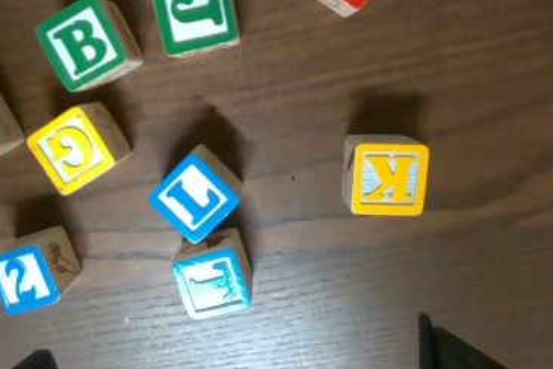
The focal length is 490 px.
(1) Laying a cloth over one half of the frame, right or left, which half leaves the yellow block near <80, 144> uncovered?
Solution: right
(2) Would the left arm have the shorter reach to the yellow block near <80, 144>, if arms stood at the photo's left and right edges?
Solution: yes
